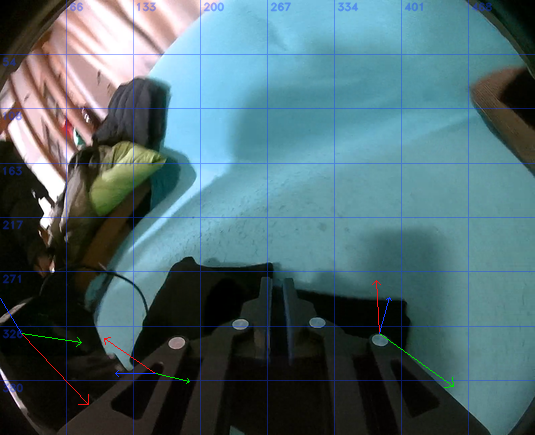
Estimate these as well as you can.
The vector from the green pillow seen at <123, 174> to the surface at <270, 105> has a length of 52 cm.
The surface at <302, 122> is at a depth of 40 cm.
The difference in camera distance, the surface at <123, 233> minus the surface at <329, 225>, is 45 cm.
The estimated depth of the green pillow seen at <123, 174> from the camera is 54 cm.
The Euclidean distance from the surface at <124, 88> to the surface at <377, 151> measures 94 cm.
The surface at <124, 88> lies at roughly 54 cm from the camera.
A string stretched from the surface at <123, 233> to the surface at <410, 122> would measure 97 cm.
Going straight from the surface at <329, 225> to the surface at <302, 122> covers 28 cm.
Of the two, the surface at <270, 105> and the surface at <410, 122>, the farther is the surface at <270, 105>.
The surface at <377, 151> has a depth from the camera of 28 cm.
